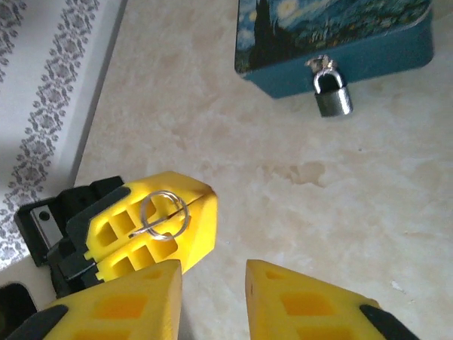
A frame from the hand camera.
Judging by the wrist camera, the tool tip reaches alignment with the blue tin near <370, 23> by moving up.
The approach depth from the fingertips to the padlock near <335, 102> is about 22.5 centimeters.
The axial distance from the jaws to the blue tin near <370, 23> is 19.2 centimeters.
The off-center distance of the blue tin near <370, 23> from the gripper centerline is 12.8 centimeters to the right.
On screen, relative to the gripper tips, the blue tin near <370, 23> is higher.
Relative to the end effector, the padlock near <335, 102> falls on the right.
